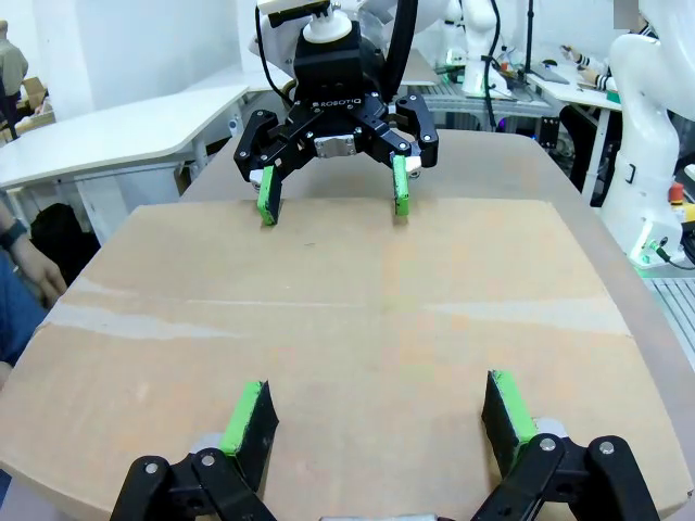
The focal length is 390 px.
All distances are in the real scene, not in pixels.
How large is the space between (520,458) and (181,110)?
3.720 feet

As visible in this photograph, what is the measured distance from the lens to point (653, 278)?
1.803 feet

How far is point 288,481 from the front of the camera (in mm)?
120

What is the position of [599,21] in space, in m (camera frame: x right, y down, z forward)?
(1.823, -1.771, 2.022)

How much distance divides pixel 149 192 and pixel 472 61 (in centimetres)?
150.9

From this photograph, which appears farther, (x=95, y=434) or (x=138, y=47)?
(x=138, y=47)

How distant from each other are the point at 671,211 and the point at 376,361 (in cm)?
70.9

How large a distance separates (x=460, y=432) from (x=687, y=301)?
66.8 cm

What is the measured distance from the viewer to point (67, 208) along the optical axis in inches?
65.14

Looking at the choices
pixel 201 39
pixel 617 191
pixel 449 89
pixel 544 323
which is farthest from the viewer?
pixel 201 39

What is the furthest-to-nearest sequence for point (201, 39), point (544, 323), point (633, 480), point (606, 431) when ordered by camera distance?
1. point (201, 39)
2. point (544, 323)
3. point (606, 431)
4. point (633, 480)

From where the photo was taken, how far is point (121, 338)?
0.584 ft

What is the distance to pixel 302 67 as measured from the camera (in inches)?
10.39

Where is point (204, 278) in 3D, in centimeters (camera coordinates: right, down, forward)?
(-8.1, 0.7, 21.5)

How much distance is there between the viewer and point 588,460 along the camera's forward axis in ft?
0.265

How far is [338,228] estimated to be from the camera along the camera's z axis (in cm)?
26.3

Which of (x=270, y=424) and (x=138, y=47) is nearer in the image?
(x=270, y=424)

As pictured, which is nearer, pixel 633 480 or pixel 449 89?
pixel 633 480

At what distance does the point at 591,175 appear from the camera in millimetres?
1525

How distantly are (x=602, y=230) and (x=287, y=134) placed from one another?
1.327 feet

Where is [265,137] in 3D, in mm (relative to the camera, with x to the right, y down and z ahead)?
(-64, -101, 294)

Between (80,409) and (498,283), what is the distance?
0.216 metres

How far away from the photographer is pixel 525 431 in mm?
98
